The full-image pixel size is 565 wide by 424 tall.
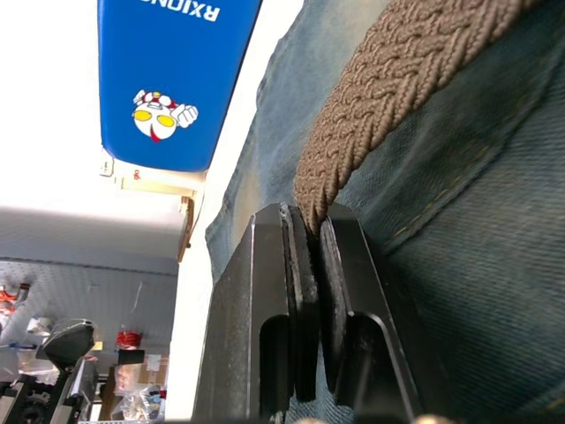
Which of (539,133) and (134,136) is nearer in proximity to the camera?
(539,133)

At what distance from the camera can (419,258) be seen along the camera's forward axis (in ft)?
0.270

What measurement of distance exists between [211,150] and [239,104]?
0.119m

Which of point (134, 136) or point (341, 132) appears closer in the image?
point (341, 132)

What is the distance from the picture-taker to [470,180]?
75 millimetres

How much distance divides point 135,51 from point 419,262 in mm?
513

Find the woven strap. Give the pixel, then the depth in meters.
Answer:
(387, 96), 0.066 meters

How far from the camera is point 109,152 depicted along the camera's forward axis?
1.995ft

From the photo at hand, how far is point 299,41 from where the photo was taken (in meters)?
0.258

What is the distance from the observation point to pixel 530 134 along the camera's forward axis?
6.6 centimetres

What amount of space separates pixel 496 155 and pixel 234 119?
512 millimetres

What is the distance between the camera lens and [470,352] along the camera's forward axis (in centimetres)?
6.7

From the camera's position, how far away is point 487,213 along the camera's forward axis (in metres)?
0.070

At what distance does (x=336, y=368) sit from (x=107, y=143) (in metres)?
0.637

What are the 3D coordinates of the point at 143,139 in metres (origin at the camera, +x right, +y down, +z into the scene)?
(-0.240, -0.120, 0.588)

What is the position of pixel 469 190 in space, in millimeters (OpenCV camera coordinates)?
(40, -4, 75)

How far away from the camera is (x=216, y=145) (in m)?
0.606
